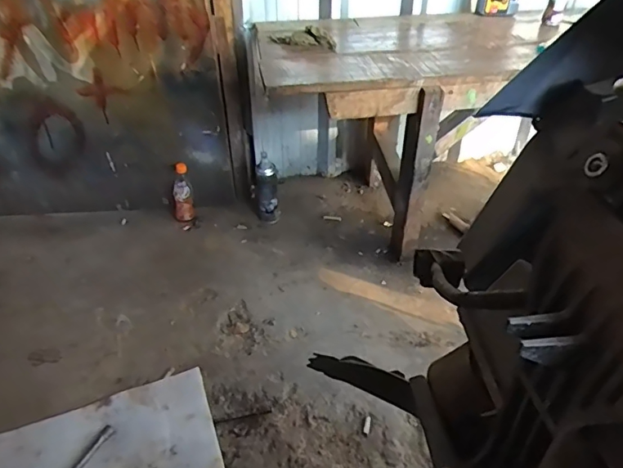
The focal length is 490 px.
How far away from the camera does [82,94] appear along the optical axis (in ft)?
4.87

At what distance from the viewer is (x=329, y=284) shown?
141.4cm

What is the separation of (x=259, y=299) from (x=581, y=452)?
120.0 centimetres

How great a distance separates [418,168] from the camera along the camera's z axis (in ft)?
4.08

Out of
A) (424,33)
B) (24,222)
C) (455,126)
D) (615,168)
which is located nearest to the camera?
(615,168)

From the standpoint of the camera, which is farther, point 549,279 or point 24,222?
point 24,222

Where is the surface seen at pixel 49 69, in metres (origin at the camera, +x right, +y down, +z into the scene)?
(-0.770, -0.482, 1.441)

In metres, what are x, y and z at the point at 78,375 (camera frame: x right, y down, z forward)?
(-0.563, 0.342, 1.183)

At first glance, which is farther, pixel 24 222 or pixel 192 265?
pixel 24 222

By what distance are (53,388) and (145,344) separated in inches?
9.04

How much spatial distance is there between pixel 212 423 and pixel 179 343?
25.6 cm

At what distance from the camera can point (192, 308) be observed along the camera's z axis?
1.35 m

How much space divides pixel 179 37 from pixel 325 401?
1.01 meters

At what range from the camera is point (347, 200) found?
1.74 meters

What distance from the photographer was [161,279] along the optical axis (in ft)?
4.86

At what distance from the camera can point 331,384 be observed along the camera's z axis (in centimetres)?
114.0

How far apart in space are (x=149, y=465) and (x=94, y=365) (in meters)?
0.32

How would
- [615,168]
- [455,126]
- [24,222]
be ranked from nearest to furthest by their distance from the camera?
1. [615,168]
2. [455,126]
3. [24,222]

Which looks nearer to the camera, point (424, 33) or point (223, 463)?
point (223, 463)

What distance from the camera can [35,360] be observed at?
47.69 inches

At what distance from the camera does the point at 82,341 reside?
130.2cm

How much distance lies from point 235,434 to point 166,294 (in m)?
0.49

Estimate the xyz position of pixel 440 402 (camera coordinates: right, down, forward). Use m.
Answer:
(0.083, 0.109, 0.316)
